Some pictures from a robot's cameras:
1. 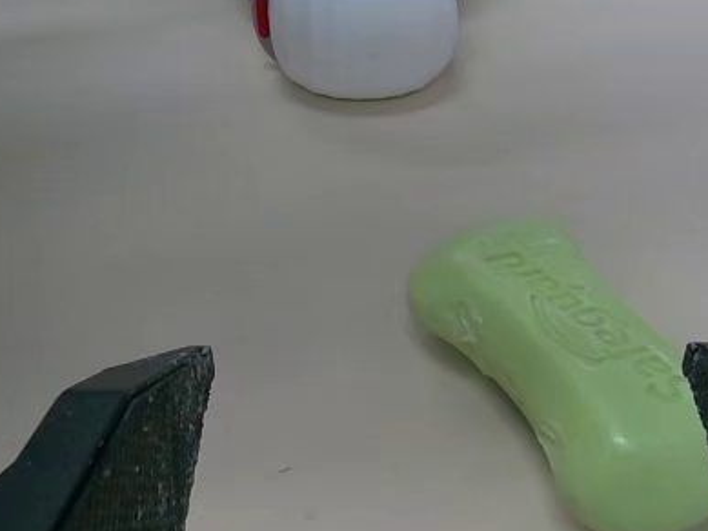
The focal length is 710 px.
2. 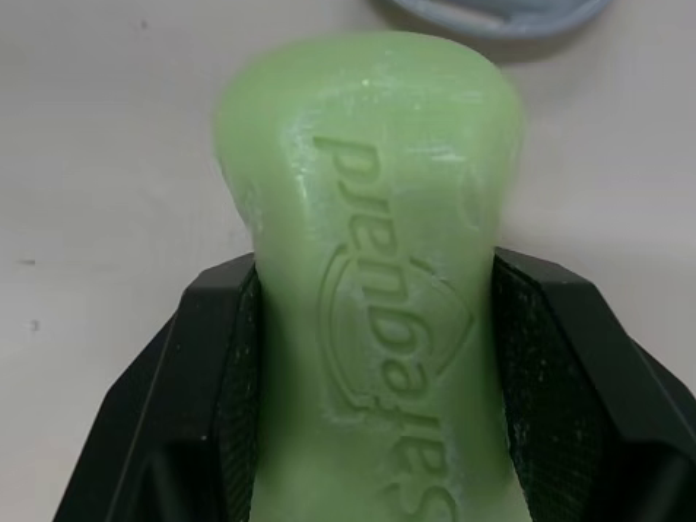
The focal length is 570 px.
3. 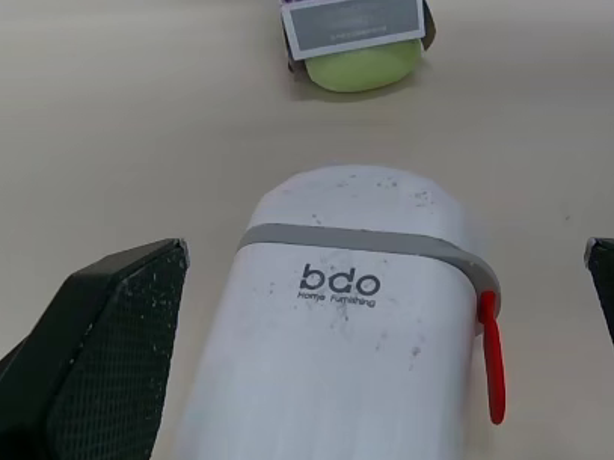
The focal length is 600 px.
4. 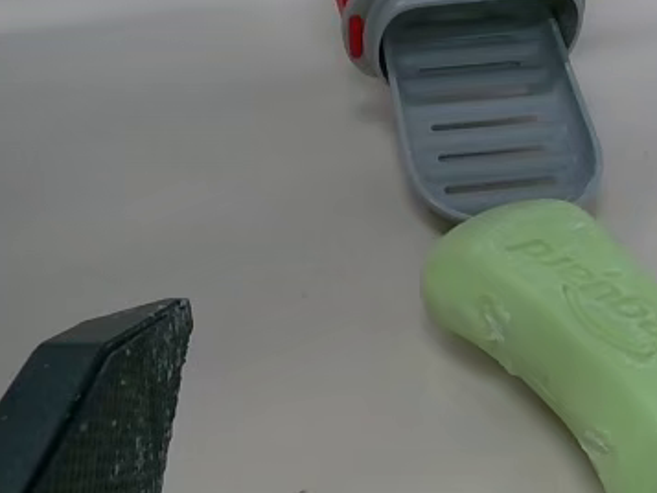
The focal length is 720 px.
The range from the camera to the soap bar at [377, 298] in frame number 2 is 0.081 metres.
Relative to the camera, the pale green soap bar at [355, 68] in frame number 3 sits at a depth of 0.250 metres.
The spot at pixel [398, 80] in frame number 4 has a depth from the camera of 0.224 metres.
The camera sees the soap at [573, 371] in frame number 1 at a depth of 0.150 metres.
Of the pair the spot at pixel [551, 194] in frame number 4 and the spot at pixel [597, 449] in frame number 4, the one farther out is the spot at pixel [551, 194] in frame number 4.
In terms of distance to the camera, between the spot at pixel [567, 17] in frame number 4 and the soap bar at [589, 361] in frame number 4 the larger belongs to the spot at pixel [567, 17] in frame number 4.
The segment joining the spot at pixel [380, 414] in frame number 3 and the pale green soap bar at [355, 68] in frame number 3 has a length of 0.167 metres.
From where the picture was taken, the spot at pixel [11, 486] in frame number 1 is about 0.063 metres away.
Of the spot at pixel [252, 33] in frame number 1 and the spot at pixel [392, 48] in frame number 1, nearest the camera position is the spot at pixel [392, 48] in frame number 1.
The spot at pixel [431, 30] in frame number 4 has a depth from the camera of 0.229 metres.
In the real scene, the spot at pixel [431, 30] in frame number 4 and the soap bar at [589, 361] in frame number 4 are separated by 0.130 metres, point to point.
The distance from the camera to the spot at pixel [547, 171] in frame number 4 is 0.204 metres.
